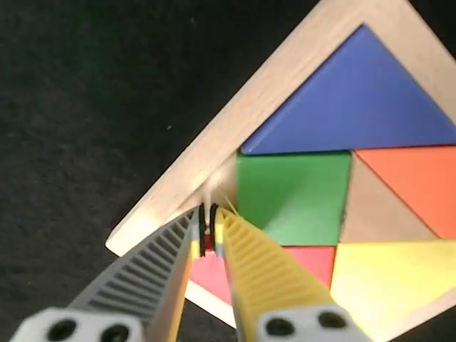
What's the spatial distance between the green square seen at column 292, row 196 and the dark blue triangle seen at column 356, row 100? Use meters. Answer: About 0.041m apart.
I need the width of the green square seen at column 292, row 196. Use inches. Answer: I'd put it at 1.6in.
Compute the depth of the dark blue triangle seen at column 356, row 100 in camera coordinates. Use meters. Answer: 0.106m, roughly.
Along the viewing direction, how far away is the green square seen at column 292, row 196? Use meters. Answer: That's 0.125m.
